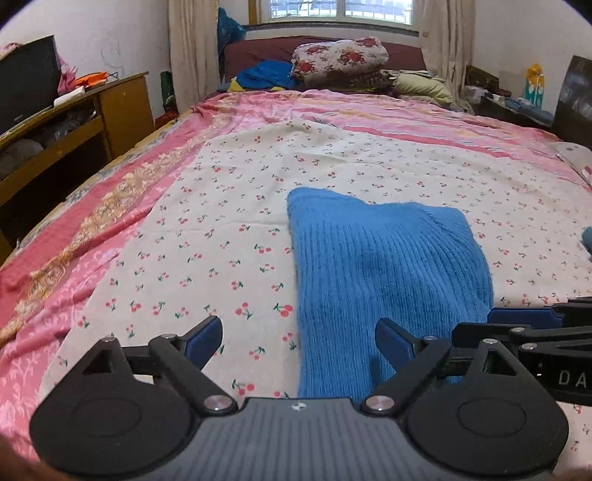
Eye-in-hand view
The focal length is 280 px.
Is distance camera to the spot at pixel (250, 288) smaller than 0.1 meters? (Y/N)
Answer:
N
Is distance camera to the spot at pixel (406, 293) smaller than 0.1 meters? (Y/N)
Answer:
N
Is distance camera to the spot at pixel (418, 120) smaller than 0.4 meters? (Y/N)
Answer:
N
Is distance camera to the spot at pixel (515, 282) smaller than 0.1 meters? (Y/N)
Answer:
N
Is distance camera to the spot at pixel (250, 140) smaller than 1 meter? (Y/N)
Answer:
Y
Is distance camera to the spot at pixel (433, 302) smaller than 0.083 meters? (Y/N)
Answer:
N
